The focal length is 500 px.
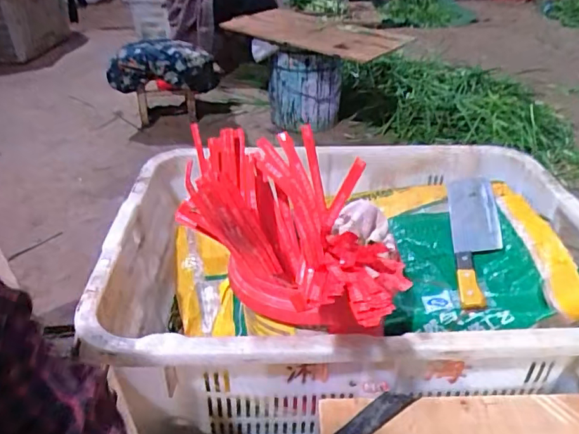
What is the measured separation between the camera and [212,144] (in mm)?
540

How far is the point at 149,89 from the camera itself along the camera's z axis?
1.714 metres

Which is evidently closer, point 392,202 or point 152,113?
point 392,202

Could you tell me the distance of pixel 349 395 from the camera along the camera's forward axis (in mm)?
570

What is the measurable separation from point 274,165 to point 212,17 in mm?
1559

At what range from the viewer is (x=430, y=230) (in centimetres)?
73.7

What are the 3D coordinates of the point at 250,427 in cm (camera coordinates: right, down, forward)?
(-4.7, 25.5, 60.4)

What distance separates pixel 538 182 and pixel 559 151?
2.921 ft

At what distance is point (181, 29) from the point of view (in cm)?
199.6

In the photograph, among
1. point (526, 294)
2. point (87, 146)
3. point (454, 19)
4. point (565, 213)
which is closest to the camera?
point (526, 294)

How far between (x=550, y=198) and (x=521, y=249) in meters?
0.132

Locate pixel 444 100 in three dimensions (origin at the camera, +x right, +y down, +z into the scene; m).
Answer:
(0.517, -0.388, 1.655)

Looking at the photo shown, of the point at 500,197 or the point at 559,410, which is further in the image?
the point at 500,197

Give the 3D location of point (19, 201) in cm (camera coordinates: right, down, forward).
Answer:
(-73.4, -4.1, 135.7)

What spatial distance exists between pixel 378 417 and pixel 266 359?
0.143 metres

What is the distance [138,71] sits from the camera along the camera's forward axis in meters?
1.557

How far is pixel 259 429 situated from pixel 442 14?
2.566 meters

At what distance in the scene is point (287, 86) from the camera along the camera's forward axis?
1.653 metres

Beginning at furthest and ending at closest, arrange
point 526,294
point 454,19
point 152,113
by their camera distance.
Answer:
point 454,19 > point 152,113 > point 526,294

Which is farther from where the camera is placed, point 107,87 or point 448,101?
point 107,87

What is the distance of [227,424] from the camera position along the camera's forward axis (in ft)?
1.956

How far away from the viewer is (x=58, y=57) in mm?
2221

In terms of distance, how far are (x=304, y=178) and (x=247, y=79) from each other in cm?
170.3
